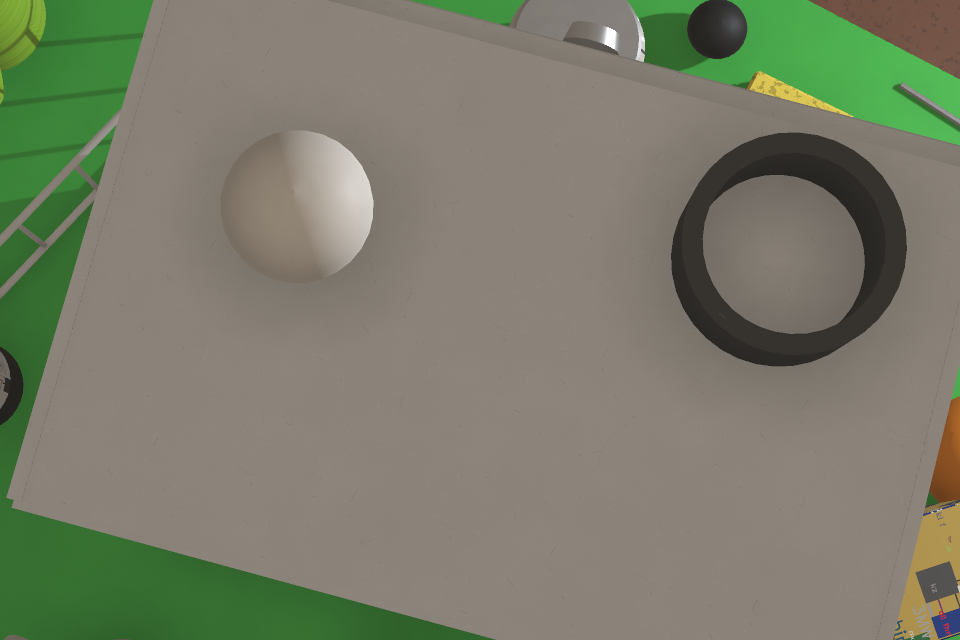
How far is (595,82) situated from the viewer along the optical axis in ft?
3.083

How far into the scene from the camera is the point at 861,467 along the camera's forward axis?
91.9 centimetres

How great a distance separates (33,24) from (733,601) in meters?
0.709

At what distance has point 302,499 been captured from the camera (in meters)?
0.917

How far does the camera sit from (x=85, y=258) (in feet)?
3.049

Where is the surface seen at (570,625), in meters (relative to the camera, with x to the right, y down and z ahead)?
(0.039, 0.131, 0.911)

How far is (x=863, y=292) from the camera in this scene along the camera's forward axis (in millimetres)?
912

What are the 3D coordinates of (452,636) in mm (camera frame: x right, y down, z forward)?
(-18, 206, 1384)

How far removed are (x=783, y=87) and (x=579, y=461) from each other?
54.8 cm

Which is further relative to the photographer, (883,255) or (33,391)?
(33,391)

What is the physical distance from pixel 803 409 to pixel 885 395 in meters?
0.036

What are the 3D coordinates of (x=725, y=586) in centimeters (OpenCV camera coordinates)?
(10.5, 11.4, 91.3)

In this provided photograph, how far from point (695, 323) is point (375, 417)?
0.474ft

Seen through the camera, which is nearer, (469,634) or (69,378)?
(69,378)

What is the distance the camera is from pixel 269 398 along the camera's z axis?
92.2cm

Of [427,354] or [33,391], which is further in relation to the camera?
[33,391]

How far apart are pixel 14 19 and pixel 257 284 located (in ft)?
1.670

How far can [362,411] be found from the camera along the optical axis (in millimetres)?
922

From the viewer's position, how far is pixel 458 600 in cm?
91.2

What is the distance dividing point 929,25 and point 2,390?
1.273m

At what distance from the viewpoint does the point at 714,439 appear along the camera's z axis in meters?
0.921
